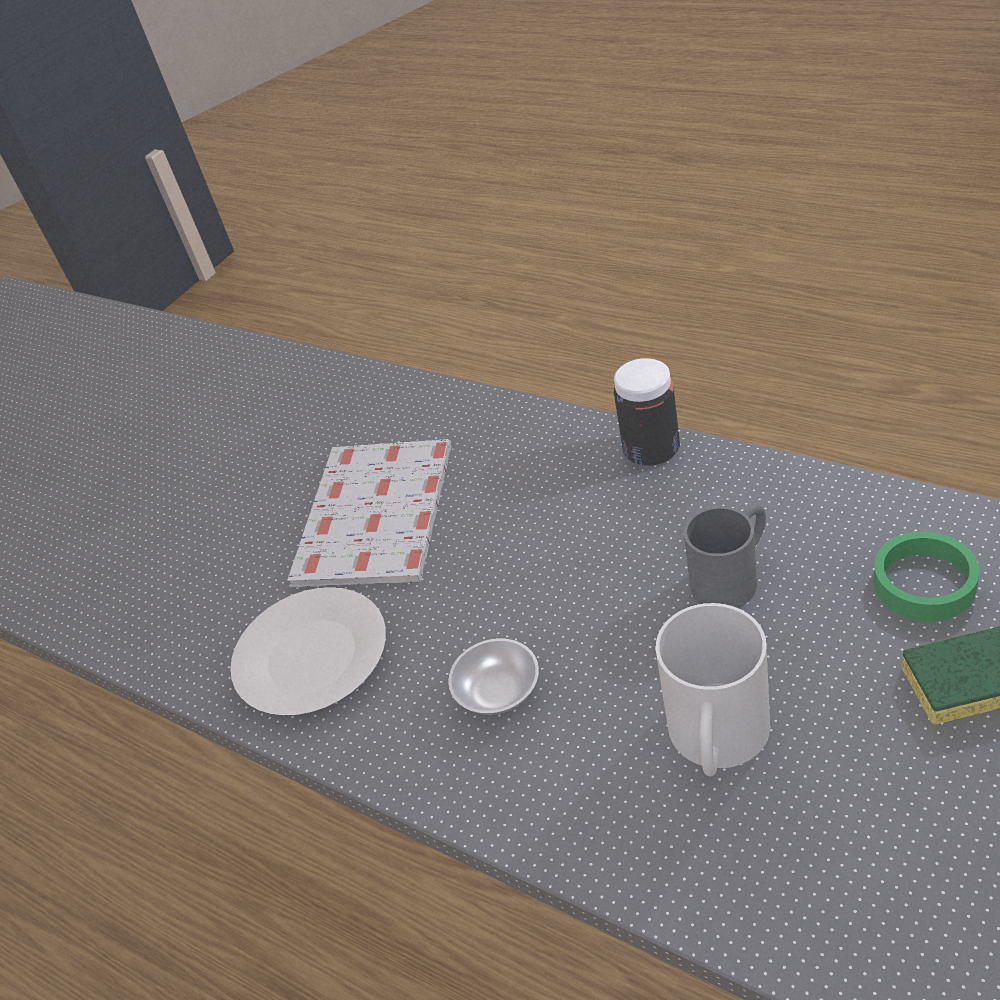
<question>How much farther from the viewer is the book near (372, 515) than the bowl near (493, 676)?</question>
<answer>19 centimeters.</answer>
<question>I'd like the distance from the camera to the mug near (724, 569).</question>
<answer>104 centimeters.</answer>
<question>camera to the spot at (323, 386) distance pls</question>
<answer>149 centimeters.</answer>
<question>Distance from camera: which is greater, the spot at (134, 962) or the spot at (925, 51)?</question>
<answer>The spot at (925, 51).</answer>
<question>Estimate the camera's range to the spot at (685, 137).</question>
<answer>334 centimeters.</answer>
